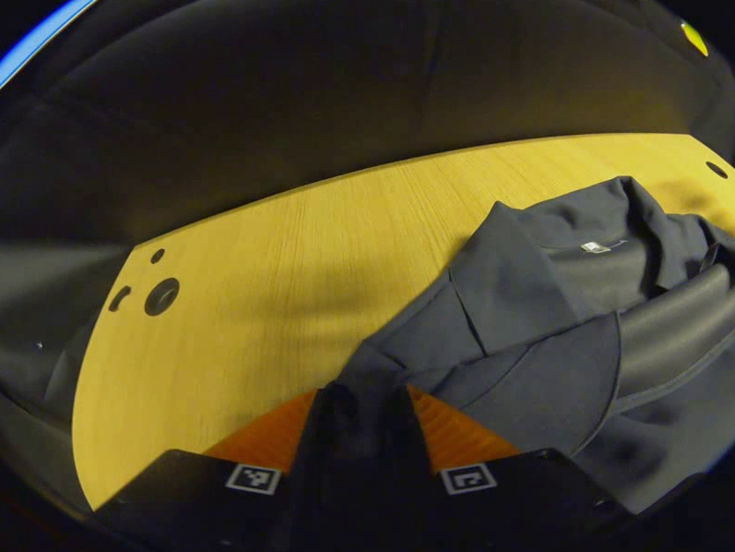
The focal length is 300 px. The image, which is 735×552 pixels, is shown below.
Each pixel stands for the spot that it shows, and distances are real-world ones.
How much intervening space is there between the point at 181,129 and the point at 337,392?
0.891ft

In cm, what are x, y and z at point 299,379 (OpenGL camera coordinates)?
(-4.3, -7.5, -17.4)

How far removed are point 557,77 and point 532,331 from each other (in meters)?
0.29

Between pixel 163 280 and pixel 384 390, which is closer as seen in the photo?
pixel 384 390

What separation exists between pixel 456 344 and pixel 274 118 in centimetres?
24.8

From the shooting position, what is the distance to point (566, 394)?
4.81 inches

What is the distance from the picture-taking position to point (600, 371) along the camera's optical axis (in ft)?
0.40

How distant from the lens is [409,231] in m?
0.24

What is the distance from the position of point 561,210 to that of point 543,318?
0.12 metres

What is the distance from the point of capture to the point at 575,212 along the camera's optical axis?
196 mm

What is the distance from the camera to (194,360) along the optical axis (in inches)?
7.79

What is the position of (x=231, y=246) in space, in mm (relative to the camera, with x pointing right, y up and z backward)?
(-142, 35, -285)

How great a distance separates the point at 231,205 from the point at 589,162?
435mm

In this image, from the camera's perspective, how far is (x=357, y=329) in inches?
7.52

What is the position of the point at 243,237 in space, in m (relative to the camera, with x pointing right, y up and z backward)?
(-0.130, 0.045, -0.290)

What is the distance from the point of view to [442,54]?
6.94 inches

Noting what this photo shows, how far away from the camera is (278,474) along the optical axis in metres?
0.06

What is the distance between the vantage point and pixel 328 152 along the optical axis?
271mm

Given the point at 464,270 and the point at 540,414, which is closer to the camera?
the point at 540,414

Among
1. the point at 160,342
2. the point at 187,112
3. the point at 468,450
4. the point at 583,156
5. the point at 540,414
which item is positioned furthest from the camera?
the point at 583,156

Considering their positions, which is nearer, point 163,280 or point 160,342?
point 160,342

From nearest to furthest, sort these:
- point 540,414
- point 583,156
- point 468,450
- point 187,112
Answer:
point 468,450 → point 540,414 → point 187,112 → point 583,156

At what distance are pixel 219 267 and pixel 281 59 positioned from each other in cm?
22.4
